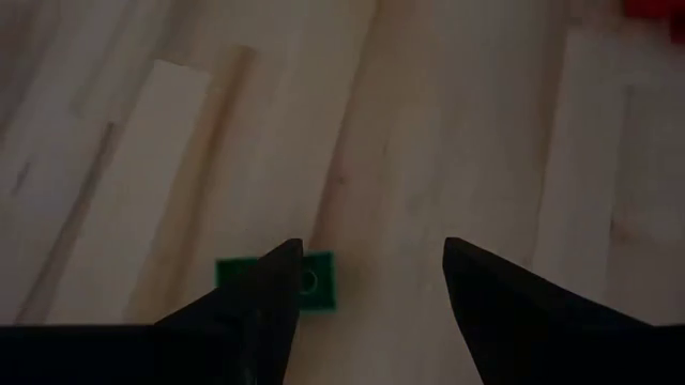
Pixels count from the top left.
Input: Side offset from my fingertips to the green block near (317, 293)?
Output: That's 1.0 in left.
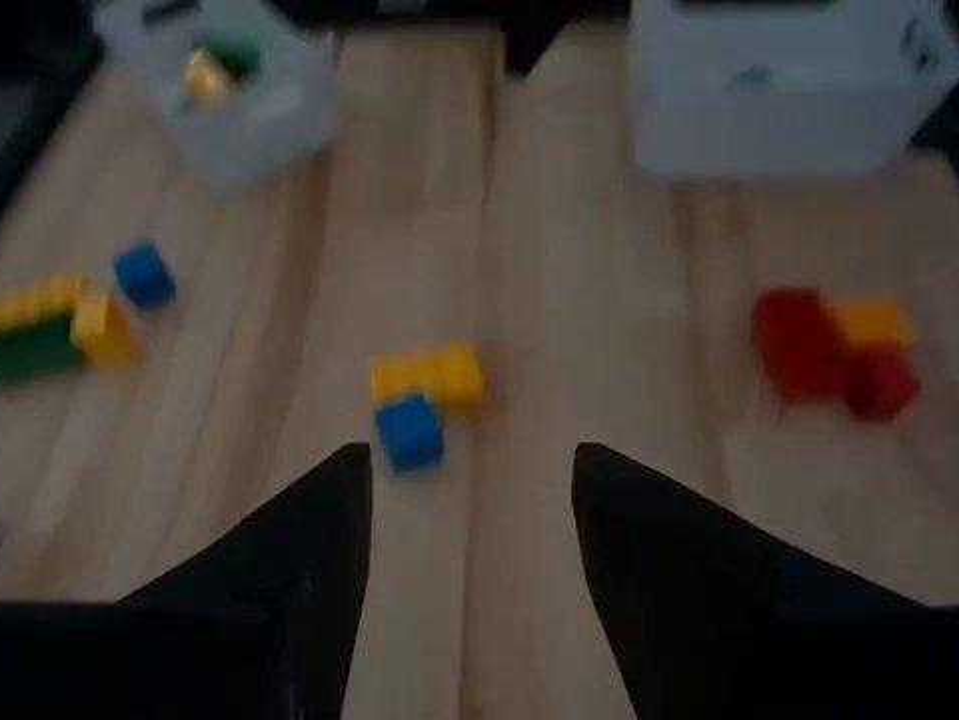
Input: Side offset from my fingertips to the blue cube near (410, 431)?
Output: That's 0.7 in left.
